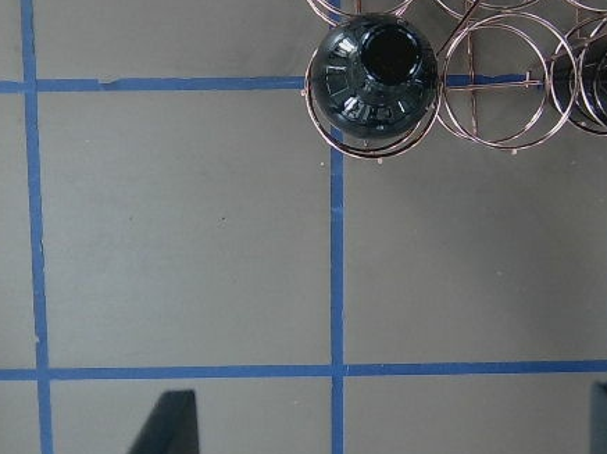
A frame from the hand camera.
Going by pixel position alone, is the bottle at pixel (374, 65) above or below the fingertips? above
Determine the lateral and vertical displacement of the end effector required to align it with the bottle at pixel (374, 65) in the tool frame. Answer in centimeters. 0.1 cm to the right, then 8.8 cm up
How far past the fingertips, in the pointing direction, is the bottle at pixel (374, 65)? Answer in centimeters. 11.0 cm
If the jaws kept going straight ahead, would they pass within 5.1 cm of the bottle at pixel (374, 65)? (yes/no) no
